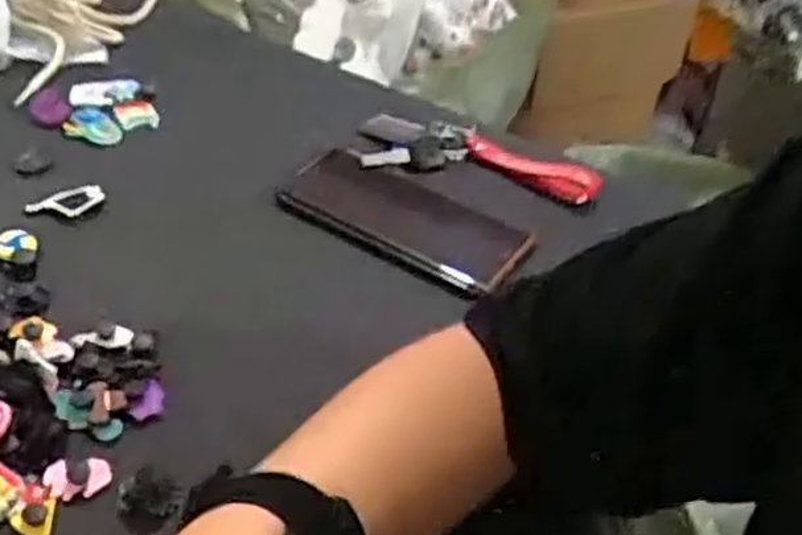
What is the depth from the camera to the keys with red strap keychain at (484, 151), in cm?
64.3
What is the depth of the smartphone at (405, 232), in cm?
59.3
